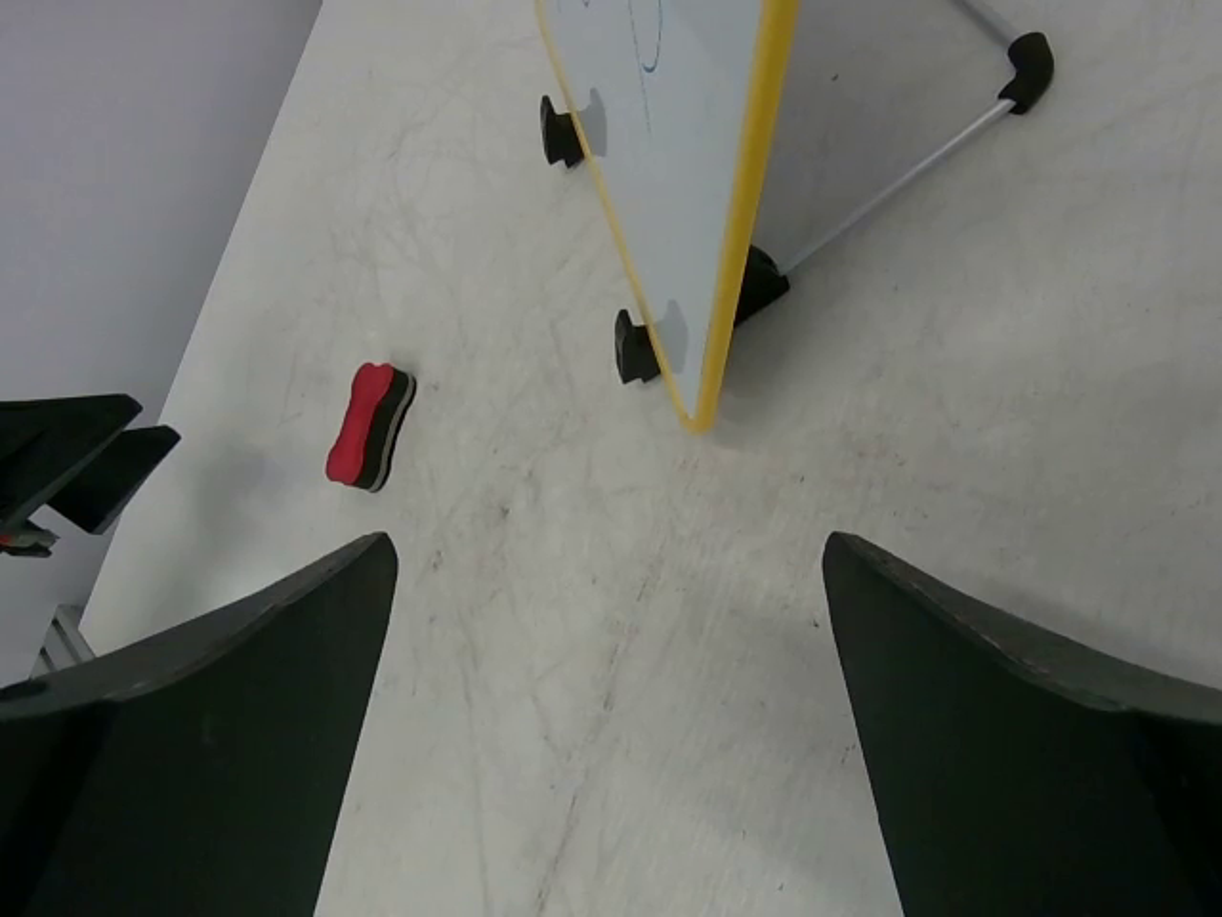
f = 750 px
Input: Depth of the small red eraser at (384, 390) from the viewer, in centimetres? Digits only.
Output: 41.4
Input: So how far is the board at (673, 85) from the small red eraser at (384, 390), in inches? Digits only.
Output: 10.3
